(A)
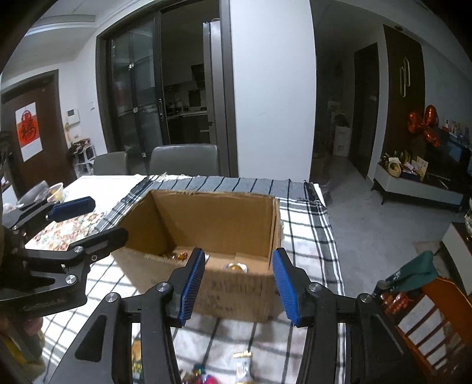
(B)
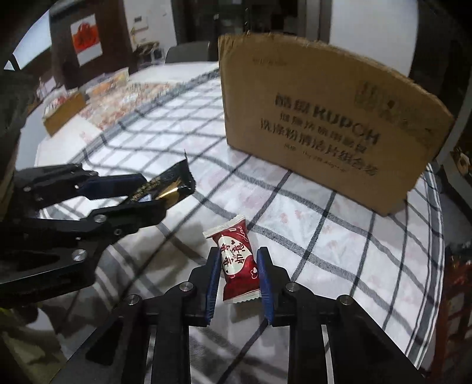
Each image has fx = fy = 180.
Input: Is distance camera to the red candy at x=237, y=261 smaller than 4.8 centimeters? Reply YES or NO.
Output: NO
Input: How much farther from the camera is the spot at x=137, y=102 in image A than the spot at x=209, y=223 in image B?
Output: 123.2 centimeters
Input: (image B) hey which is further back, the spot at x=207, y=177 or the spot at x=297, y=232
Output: The spot at x=207, y=177
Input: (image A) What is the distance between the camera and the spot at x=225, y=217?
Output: 31.3 centimeters
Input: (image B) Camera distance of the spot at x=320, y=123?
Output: 14.4 centimeters
